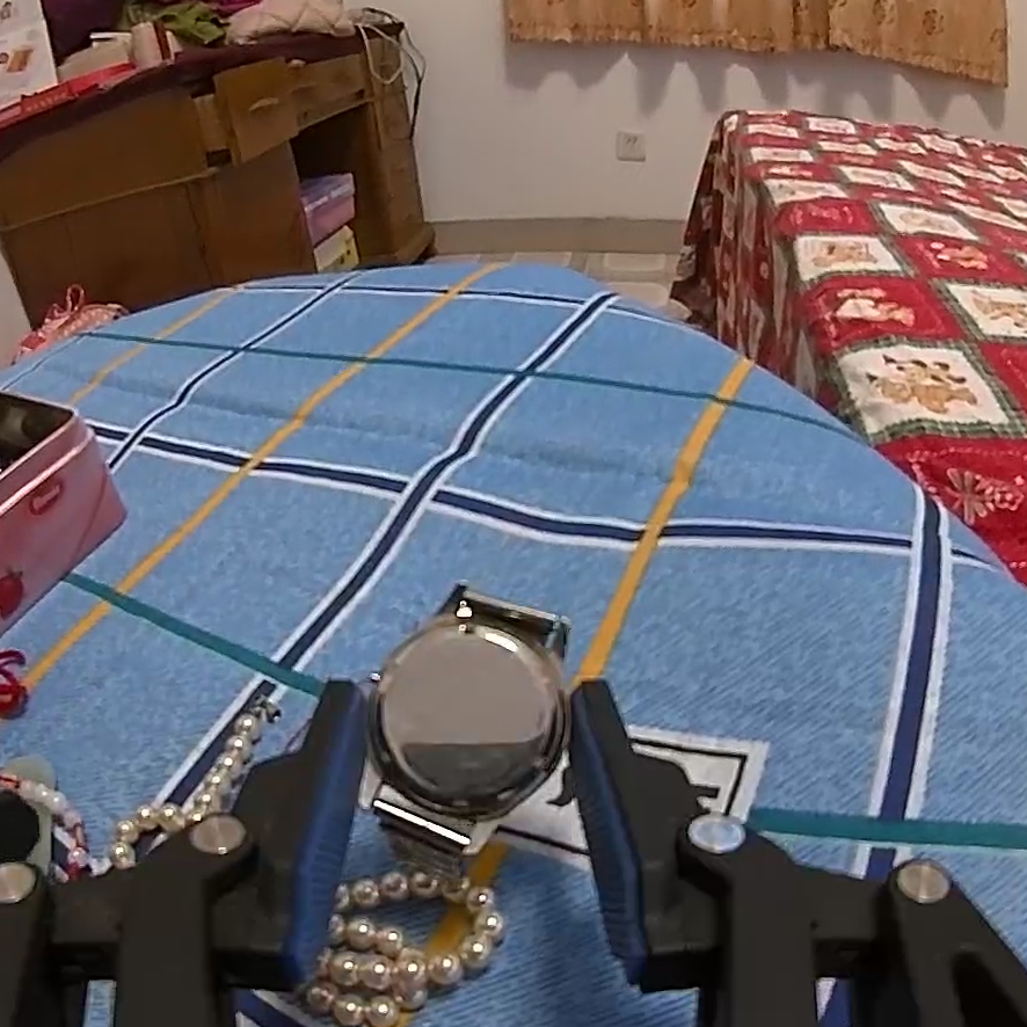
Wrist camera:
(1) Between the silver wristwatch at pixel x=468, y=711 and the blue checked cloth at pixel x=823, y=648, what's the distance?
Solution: Approx. 3.5 in.
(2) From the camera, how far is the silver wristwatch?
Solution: Approx. 4.6 in.
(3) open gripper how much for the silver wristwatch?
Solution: Approx. 1.3 in.
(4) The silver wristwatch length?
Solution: Approx. 1.9 in.
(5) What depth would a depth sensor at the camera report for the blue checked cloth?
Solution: Approx. 5.8 in.
